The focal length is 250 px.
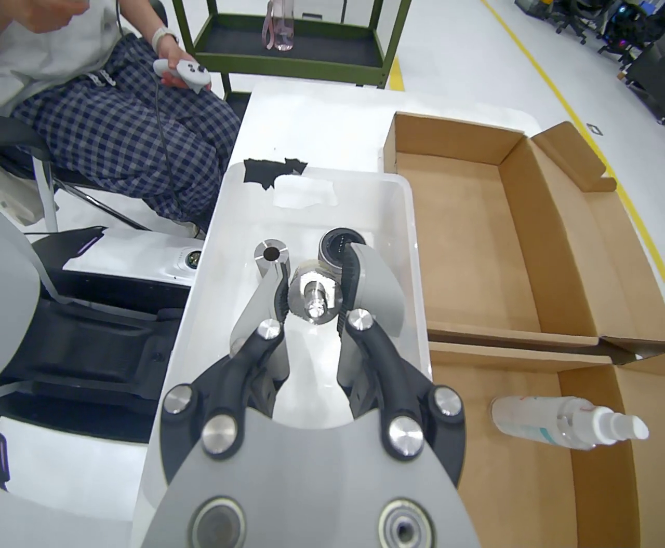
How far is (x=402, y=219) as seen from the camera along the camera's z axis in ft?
0.841

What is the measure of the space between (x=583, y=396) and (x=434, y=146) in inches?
15.33

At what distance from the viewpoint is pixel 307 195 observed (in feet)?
0.966

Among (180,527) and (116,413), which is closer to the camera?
(180,527)

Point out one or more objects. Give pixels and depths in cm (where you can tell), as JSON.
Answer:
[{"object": "white spray bottle", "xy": [566, 415], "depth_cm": 17.5}, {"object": "clear plastic tray", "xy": [407, 207]}, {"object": "black ring bearing", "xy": [334, 242]}]

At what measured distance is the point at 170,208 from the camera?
584 millimetres

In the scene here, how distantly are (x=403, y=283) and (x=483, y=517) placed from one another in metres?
0.245

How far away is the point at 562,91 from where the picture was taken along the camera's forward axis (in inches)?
72.37

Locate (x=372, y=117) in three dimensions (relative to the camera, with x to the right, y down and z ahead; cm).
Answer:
(9.5, -27.8, 45.9)

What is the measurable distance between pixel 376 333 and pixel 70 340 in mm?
707

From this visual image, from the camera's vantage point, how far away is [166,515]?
0.044m

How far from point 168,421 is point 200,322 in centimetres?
16.0

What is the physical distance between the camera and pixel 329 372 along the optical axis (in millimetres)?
273

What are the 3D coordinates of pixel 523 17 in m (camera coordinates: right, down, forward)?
(2.400, -2.930, 2.532)

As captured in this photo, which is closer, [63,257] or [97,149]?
[97,149]

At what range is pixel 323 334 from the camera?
29.0cm

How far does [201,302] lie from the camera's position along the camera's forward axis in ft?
0.680
